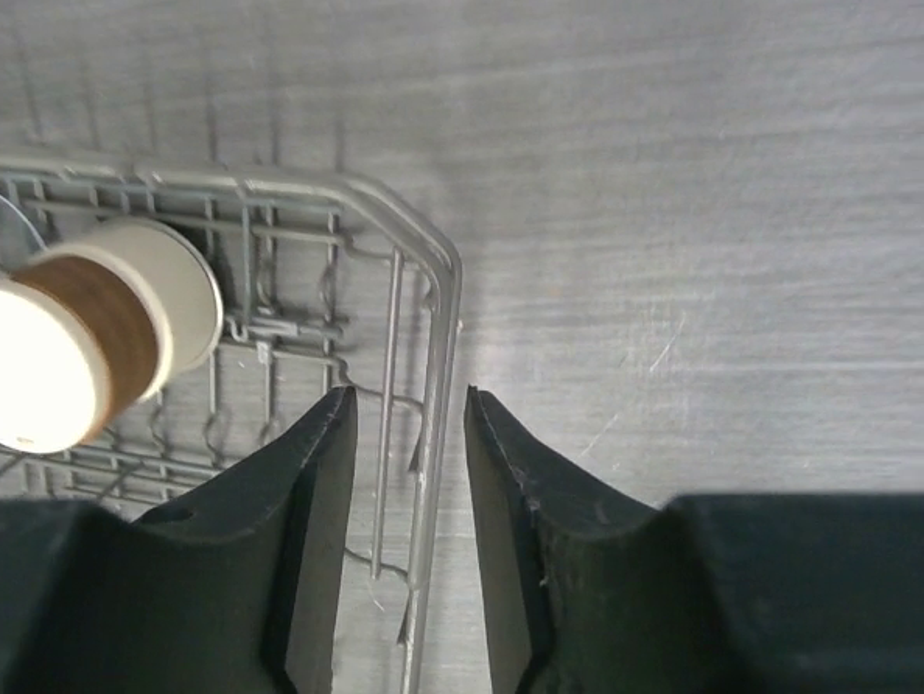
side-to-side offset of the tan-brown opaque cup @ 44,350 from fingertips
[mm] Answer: 123 mm to the left
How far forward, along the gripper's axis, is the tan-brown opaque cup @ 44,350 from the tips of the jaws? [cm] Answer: 4.2 cm
